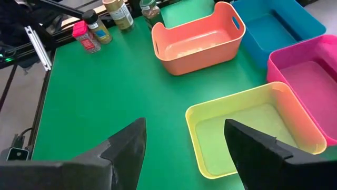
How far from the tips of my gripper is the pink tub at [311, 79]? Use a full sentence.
Measured at the fingertips, my distance to the pink tub at [311, 79] is 377 millimetres.
